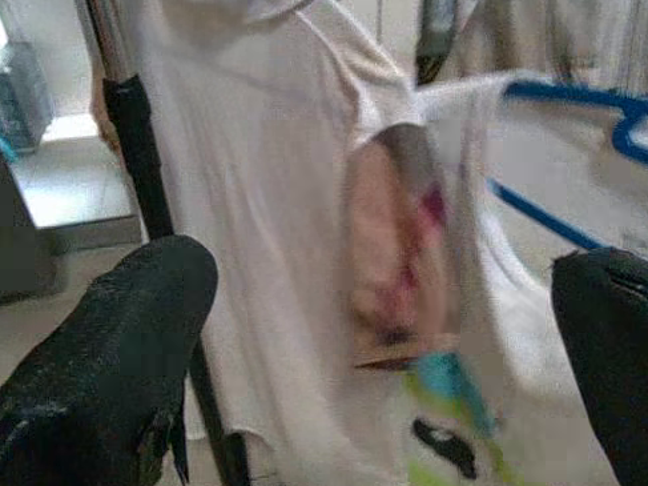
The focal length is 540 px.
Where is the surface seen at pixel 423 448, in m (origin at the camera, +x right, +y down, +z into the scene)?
(0.095, 0.194, 0.513)

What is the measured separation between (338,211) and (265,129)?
79 millimetres

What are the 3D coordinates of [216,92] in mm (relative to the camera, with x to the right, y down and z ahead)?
(-77, -109, 387)

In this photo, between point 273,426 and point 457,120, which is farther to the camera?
point 273,426

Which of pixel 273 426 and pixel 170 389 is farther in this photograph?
pixel 273 426

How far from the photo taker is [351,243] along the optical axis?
374 millimetres

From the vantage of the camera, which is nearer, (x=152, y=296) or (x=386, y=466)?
(x=152, y=296)

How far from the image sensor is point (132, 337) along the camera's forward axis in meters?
0.071

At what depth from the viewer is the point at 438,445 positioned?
1.627 feet

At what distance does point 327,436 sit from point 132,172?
0.343 metres

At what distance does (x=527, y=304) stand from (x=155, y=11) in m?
0.312

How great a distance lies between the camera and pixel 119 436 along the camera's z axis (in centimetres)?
6.7

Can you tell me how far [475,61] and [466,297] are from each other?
0.900 feet

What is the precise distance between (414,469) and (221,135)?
382 millimetres

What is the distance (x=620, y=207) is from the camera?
32.7 cm

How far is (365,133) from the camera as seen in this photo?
1.084ft

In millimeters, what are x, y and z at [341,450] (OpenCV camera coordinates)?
(19, 217, 568)

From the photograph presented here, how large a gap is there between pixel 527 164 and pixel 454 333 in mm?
127

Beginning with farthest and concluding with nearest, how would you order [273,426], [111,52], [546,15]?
[273,426] > [546,15] > [111,52]

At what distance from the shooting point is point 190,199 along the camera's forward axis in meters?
0.463

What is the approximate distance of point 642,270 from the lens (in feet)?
0.270

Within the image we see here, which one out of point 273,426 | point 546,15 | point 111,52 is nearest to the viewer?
point 111,52

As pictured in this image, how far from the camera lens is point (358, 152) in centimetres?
33.8
